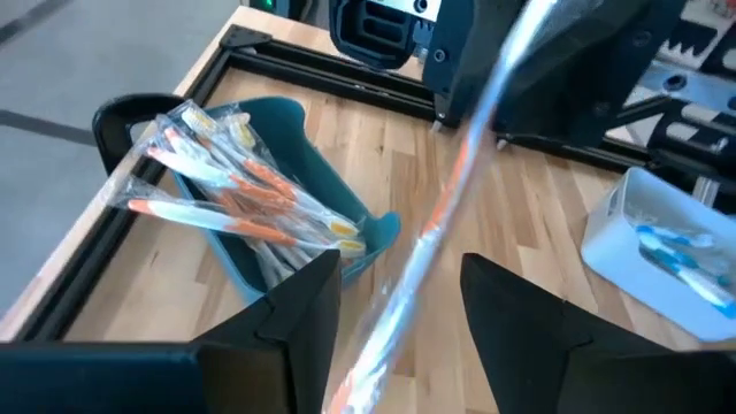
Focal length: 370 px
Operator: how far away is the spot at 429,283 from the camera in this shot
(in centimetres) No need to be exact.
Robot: Around 39 cm.
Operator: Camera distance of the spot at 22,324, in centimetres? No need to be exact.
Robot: Around 26 cm.
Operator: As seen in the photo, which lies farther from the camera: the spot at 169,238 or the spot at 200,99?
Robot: The spot at 200,99.
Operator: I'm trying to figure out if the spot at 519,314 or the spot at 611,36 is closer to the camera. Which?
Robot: The spot at 519,314.
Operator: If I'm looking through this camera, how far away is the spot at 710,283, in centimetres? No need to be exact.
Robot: Around 40 cm.
